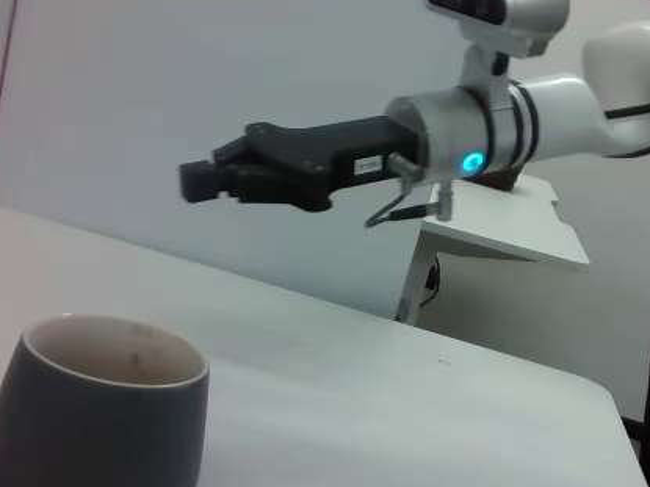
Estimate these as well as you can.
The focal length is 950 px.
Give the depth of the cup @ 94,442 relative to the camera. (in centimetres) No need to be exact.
38 cm
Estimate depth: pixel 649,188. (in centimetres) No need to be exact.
244 cm
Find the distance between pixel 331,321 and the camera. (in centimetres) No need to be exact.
81 cm
